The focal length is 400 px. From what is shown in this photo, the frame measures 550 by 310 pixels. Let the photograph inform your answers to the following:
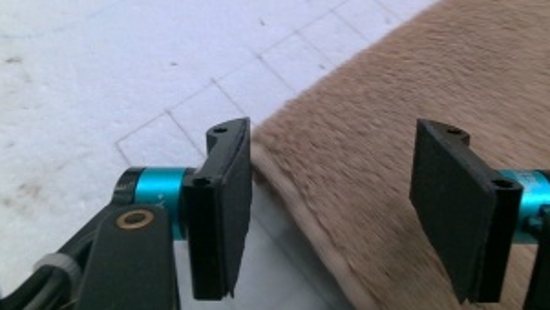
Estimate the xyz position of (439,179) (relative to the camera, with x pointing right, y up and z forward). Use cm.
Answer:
(3.6, -0.5, 8.6)

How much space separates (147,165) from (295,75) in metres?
0.06

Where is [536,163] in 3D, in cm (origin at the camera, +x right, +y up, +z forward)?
(8.6, -0.3, 12.6)

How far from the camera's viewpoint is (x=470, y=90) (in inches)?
5.59

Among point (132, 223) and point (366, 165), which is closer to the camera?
point (132, 223)

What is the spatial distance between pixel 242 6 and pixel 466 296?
132 millimetres

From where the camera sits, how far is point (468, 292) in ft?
0.24

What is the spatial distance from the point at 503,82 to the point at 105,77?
0.15 m

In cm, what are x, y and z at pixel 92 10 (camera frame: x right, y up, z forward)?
(-7.2, 5.8, 15.7)

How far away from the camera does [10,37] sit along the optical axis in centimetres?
14.9

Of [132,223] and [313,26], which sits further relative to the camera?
[313,26]

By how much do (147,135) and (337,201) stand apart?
66 mm

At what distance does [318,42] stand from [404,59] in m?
0.03

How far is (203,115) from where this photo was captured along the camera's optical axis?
136 mm

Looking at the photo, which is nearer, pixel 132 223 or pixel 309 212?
pixel 132 223

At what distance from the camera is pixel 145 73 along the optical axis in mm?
143

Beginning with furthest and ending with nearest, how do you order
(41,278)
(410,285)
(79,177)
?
(79,177) > (410,285) > (41,278)

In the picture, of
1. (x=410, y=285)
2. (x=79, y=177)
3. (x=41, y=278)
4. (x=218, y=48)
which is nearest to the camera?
(x=41, y=278)

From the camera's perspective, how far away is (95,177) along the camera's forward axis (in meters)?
0.12

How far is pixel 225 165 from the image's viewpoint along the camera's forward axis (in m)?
0.08

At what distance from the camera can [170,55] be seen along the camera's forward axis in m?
0.15

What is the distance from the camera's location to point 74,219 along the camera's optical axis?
0.12 metres

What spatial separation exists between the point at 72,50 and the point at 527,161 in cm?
16.3
